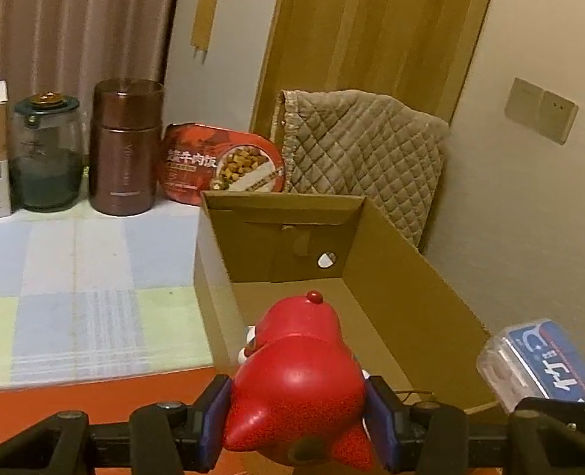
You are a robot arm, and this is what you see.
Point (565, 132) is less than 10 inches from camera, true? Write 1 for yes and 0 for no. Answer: 0
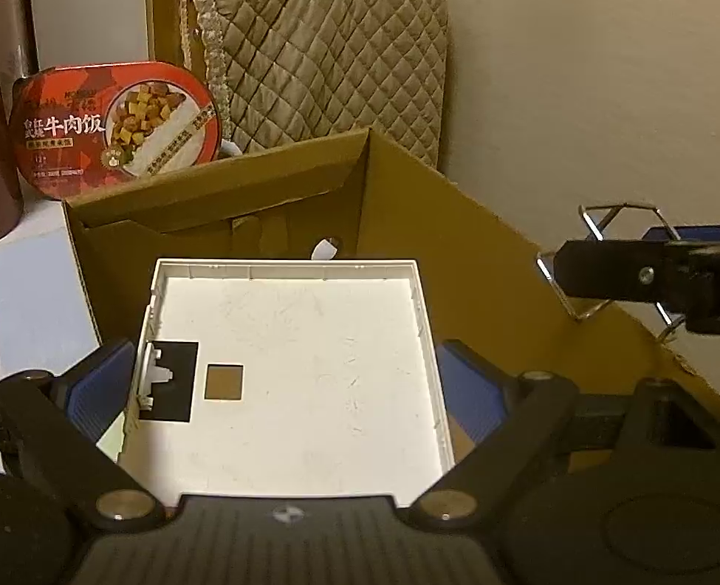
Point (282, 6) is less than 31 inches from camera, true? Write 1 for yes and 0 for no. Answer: 1
